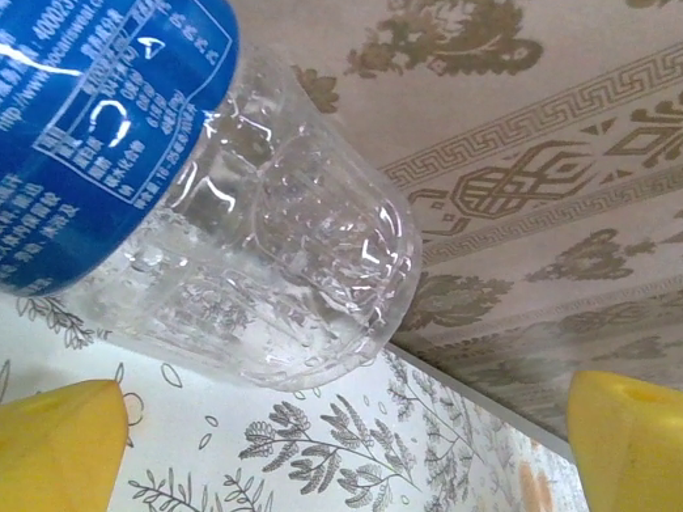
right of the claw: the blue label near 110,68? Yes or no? No.
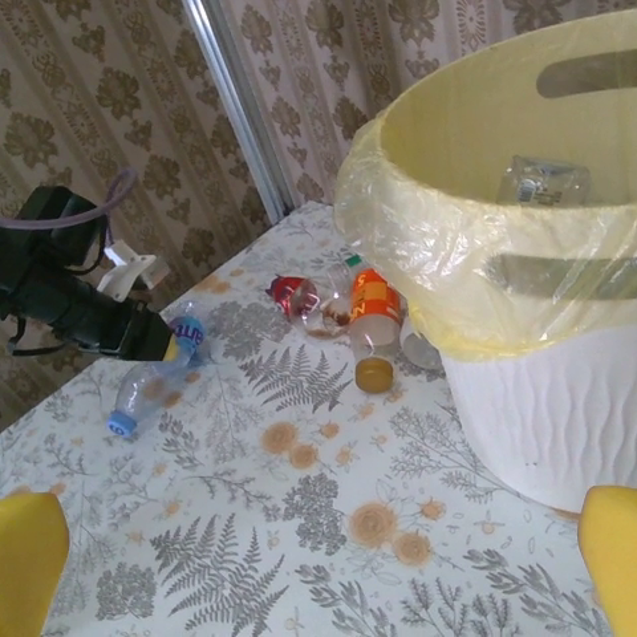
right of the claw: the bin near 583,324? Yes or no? Yes.
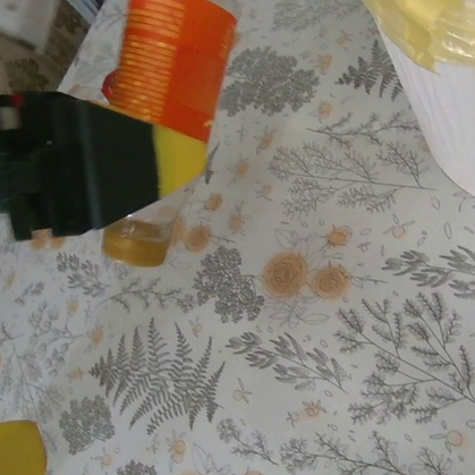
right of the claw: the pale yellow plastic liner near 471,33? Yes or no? Yes.
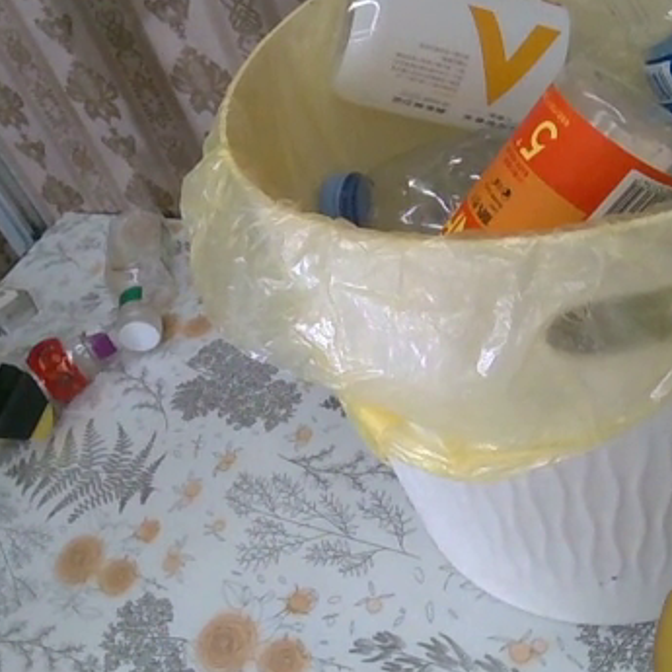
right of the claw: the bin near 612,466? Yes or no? Yes.
